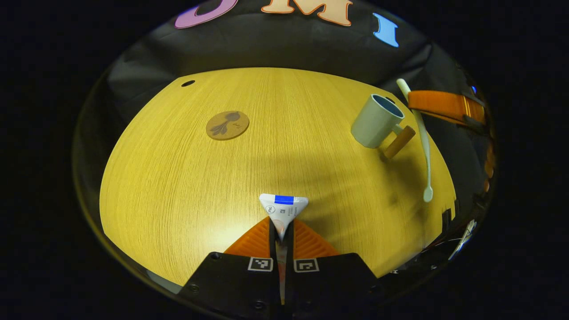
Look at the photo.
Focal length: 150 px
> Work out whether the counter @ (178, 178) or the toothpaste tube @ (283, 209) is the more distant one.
The counter.
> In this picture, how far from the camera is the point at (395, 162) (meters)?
About 0.240 meters.
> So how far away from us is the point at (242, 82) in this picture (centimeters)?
About 32.6 centimeters.
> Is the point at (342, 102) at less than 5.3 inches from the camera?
No.
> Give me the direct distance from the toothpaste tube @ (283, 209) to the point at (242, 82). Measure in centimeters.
About 38.4 centimeters.
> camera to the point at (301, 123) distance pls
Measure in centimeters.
About 24.8 centimeters.
